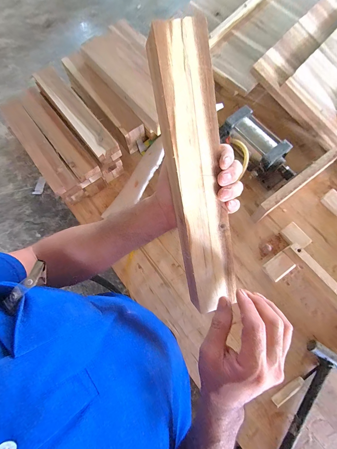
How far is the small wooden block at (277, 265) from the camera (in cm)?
55.6
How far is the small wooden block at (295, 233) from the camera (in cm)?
57.1
